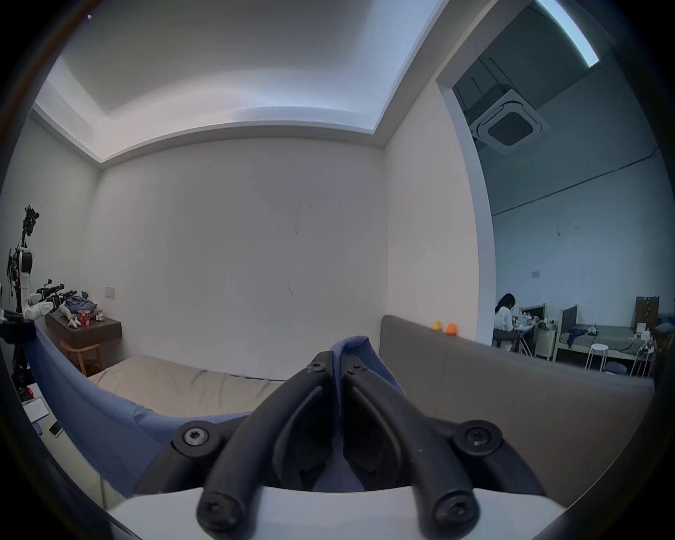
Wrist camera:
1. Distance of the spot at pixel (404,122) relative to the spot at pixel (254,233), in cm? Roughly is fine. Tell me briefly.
Approximately 132 cm.
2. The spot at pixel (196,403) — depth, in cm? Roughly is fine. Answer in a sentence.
The spot at pixel (196,403) sits about 75 cm away.
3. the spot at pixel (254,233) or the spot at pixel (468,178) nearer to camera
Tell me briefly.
The spot at pixel (468,178), it seems.
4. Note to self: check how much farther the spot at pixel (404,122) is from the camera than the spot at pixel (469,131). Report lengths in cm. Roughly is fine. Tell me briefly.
43 cm.
